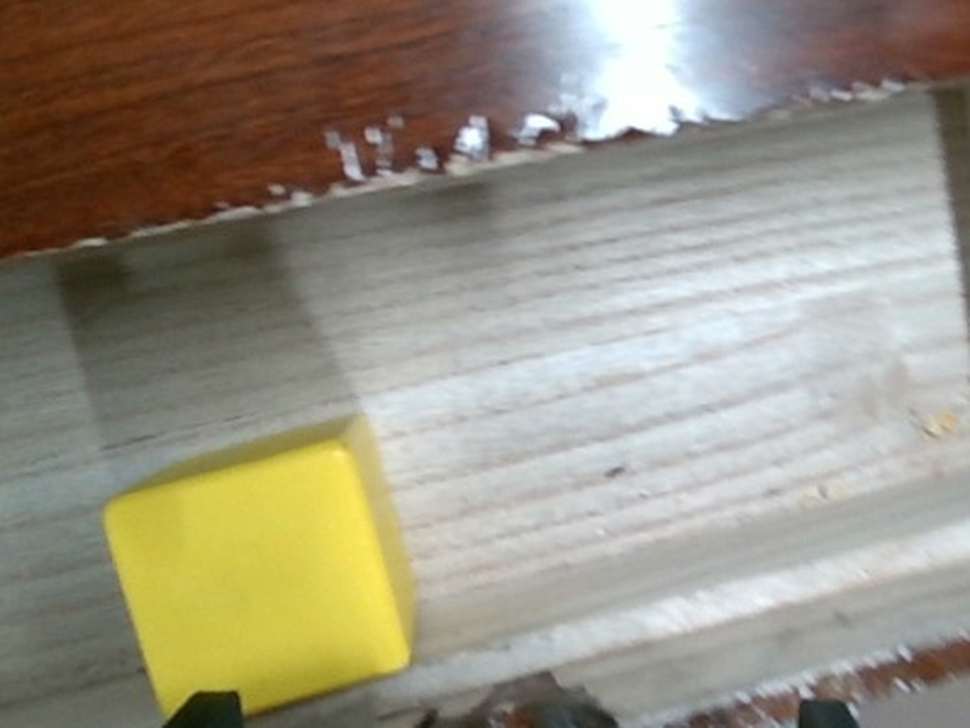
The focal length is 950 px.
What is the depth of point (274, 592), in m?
0.184
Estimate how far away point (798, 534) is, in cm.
23.4
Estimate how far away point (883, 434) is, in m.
0.255
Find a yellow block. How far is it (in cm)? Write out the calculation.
Position in the image: (257, 551)
Edges: (230, 451), (300, 697)
Apparent span = √((300 − 230)² + (697 − 451)²) = 256 px
True span ≈ 5.1 cm
Distance from the camera = focal length × true span ÷ apparent span = 950 × 5.1 ÷ 256 = 18.9 cm
